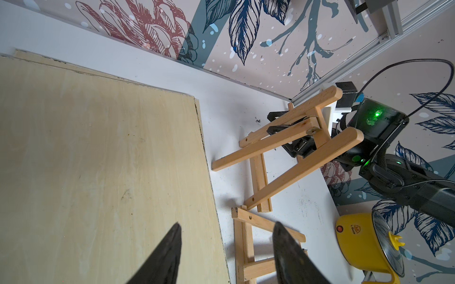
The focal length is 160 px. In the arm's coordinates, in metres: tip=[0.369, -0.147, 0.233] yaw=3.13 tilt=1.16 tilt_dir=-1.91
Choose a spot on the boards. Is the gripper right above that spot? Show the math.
Boards: pixel (98, 160)
Where the gripper would land: (145, 242)
Error right in the image: about -0.089 m
Error up in the image: about 0.094 m
Image right, in the arm's axes = (cos(yaw), sin(yaw)) = (cos(3.13), sin(3.13)) = (-1.000, 0.012)
Image up, in the arm's axes = (-sin(yaw), cos(yaw)) = (-0.012, -1.000)
Move = error right * image right + error up * image up = -0.089 * (-1.000, 0.012) + 0.094 * (-0.012, -1.000) = (0.088, -0.095) m
Target = tip + move = (0.369, -0.147) + (0.088, -0.095) = (0.457, -0.242) m
Distance to move = sqrt(0.088^2 + (-0.095)^2) = 0.129 m
Lined up (within 0.02 m)? 0.129 >= 0.02, so no
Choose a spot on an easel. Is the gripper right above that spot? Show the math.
Easel: pixel (302, 169)
Where the gripper would land: (145, 242)
Error right in the image: about 0.174 m
Error up in the image: about 0.090 m
Image right, in the arm's axes = (cos(yaw), sin(yaw)) = (cos(3.13), sin(3.13)) = (-1.000, 0.012)
Image up, in the arm's axes = (-sin(yaw), cos(yaw)) = (-0.012, -1.000)
Move = error right * image right + error up * image up = 0.174 * (-1.000, 0.012) + 0.090 * (-0.012, -1.000) = (-0.175, -0.088) m
Target = tip + move = (0.369, -0.147) + (-0.175, -0.088) = (0.194, -0.235) m
Distance to move = sqrt((-0.175)^2 + (-0.088)^2) = 0.196 m
Lined up (within 0.02 m)? 0.196 >= 0.02, so no
